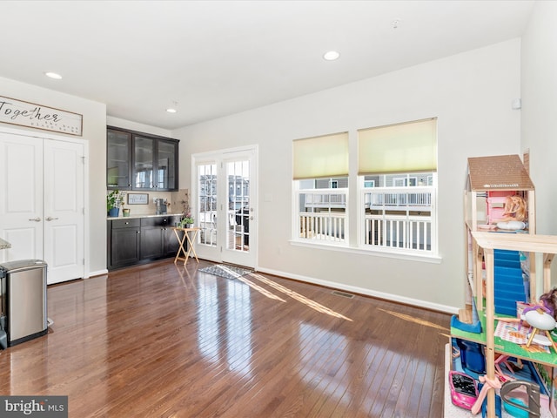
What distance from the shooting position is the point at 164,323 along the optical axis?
2809mm

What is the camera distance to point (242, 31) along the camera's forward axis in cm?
256

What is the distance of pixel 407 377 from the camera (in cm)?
198

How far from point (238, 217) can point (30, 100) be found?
346cm

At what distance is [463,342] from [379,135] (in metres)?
2.51

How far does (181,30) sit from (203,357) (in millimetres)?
2912

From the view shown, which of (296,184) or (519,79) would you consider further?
(296,184)

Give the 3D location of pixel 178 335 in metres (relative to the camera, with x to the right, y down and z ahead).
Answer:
(-0.94, 1.19, 2.56)

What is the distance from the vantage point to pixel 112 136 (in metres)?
4.99

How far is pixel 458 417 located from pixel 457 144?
257 cm

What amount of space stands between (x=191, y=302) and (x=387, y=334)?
2.25 metres

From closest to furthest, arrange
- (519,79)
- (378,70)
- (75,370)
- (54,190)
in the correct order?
1. (75,370)
2. (519,79)
3. (378,70)
4. (54,190)

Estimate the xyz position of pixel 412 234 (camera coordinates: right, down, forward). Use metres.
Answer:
(1.67, 0.32, 3.40)

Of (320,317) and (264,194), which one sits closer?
(320,317)

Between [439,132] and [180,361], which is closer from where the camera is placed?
[180,361]

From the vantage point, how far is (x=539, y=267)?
2072mm

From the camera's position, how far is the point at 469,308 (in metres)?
2.36

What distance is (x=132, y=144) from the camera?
17.3ft

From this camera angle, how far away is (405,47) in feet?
9.28

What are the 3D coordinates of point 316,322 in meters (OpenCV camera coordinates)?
(0.40, 1.19, 2.85)

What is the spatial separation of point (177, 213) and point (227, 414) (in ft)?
16.2

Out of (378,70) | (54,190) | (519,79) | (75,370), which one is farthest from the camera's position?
(54,190)

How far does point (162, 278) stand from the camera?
4387 mm
